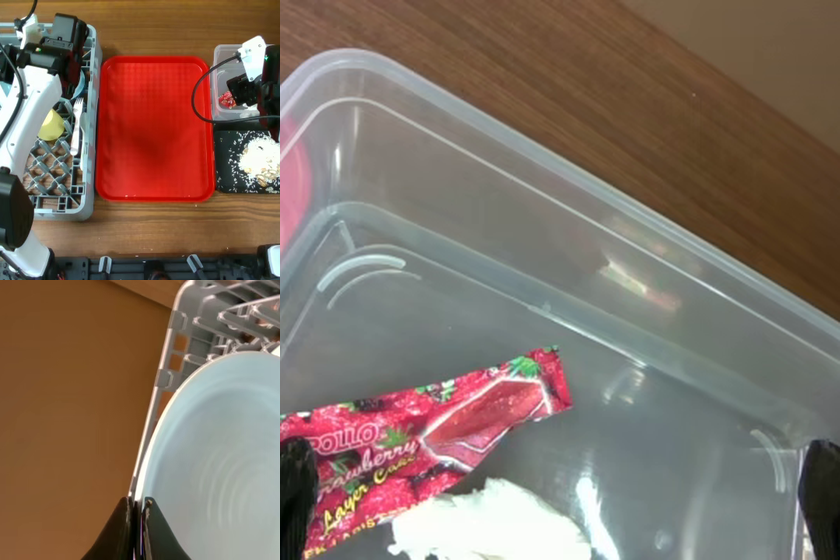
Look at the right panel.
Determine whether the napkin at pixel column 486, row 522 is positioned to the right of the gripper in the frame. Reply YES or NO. NO.
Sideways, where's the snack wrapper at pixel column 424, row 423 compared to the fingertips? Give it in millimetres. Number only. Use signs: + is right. -53
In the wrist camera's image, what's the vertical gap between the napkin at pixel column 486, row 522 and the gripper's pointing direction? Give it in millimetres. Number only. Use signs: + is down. +93
